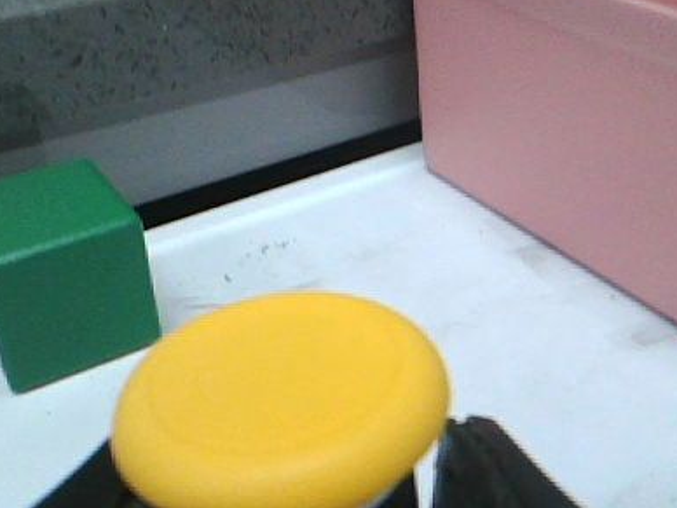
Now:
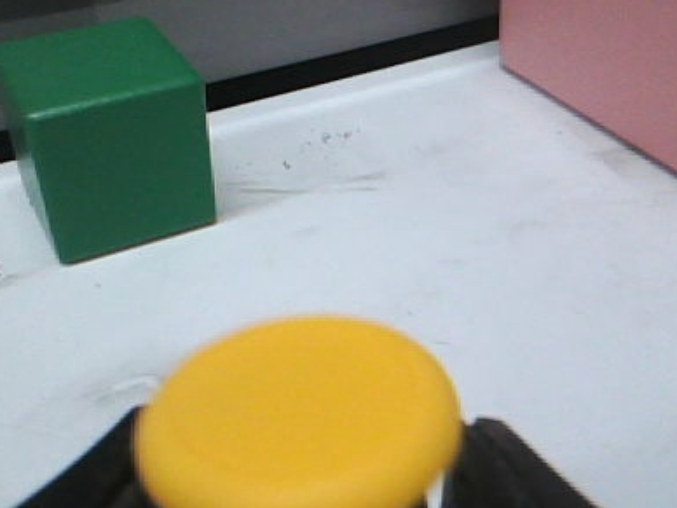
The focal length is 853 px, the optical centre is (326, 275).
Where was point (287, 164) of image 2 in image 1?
[227, 278]
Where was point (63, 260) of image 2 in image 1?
[15, 390]
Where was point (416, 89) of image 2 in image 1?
[347, 195]
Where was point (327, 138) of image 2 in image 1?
[265, 249]
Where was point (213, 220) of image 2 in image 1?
[158, 340]
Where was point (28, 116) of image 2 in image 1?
out of view
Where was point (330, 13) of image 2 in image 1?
[263, 130]
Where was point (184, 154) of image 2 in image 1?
[126, 284]
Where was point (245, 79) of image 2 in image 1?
[186, 195]
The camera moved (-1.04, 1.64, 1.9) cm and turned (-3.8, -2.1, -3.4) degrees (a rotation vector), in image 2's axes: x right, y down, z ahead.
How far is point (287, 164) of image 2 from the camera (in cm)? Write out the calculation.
In image 1: (227, 278)
Lens distortion: small
With the camera's turn undone = (227, 278) rotated by (3.8, 2.1, 3.4) degrees = (260, 217)
Shift in y = 217 − 164 = 53 px
Pixels from centre = 217 − 275 = -58 px
Depth = (focal length × move down − pixels from centre × move ahead) / shift = (853 × 1.64 − (-58) × 1.9) / 53 = (1398.92 − (-110.2)) / 53 = 1509.12 / 53 = 28.5 cm
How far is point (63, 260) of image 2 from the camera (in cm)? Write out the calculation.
In image 1: (15, 390)
Lens distortion: small
With the camera's turn undone = (15, 390) rotated by (3.8, 2.1, 3.4) degrees = (47, 314)
Shift in y = 314 − 260 = 54 px
Pixels from centre = 314 − 275 = 39 px
Depth = (focal length × move down − pixels from centre × move ahead) / shift = (853 × 1.64 − 39 × 1.9) / 54 = (1398.92 − 74.1) / 54 = 1324.82 / 54 = 24.5 cm
